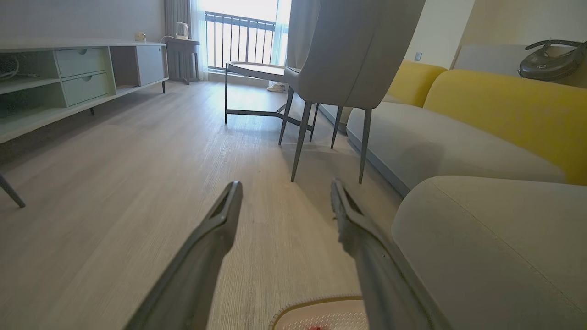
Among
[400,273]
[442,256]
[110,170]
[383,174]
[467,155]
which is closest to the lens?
[400,273]

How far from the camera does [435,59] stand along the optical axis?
222.5 centimetres

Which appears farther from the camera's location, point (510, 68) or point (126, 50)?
point (126, 50)

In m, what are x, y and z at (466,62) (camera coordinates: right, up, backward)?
(1.498, 0.820, -1.879)

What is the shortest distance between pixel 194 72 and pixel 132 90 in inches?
69.26

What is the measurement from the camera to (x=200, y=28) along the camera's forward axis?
3274mm

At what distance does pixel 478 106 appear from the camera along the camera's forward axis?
4.598 ft

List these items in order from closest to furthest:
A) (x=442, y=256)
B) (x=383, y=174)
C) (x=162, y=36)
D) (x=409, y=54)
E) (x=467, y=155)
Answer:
(x=442, y=256) < (x=467, y=155) < (x=383, y=174) < (x=409, y=54) < (x=162, y=36)

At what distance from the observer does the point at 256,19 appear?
3.541 m

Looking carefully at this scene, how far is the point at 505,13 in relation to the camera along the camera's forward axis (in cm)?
188.5

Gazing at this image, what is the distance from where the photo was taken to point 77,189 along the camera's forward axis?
0.908m

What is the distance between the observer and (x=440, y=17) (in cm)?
221.9

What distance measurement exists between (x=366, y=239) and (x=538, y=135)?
156.3cm

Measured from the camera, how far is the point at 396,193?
1.200 metres

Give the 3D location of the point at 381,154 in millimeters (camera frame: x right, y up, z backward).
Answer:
(514, 20, -1291)

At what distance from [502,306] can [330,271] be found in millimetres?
420

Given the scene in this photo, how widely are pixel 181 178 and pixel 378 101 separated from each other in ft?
3.340

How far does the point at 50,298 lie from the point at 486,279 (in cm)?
100.6

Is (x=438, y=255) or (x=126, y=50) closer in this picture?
(x=438, y=255)

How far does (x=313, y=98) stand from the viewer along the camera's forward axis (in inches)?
40.91

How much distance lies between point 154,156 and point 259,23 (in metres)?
3.183

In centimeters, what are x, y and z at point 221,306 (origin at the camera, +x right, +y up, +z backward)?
(-18.2, -38.4, -56.7)

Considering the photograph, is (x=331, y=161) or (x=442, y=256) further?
(x=331, y=161)
